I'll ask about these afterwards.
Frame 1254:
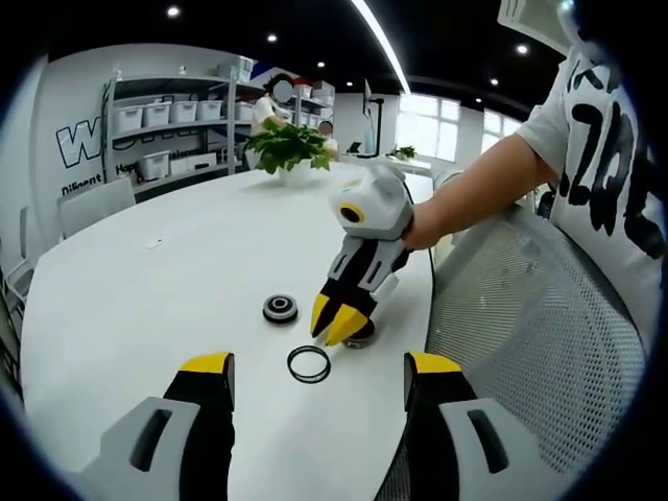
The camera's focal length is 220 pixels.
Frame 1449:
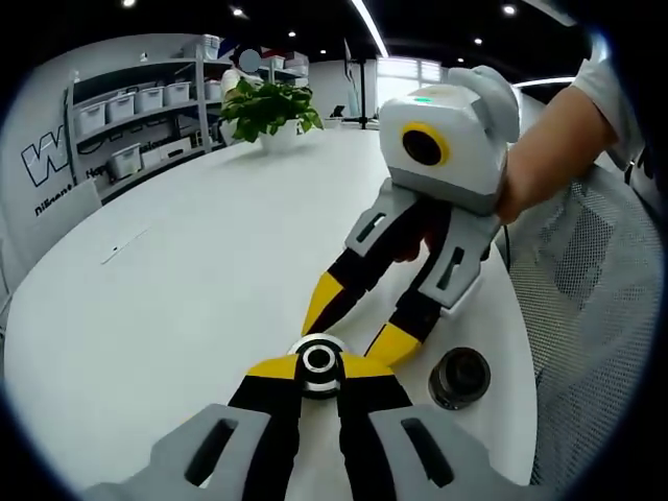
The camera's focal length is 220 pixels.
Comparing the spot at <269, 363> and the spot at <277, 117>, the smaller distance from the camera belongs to the spot at <269, 363>.
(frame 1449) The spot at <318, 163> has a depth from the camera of 57.5 cm.
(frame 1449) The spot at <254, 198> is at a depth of 37.6 cm.
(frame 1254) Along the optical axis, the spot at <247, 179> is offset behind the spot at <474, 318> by 87.7 cm.
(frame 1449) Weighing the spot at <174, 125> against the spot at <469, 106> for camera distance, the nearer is the spot at <469, 106>.
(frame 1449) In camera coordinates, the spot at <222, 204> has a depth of 36.9 cm.
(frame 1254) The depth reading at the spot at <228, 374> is 8.4 cm.
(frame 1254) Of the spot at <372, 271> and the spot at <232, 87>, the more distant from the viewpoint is the spot at <232, 87>.
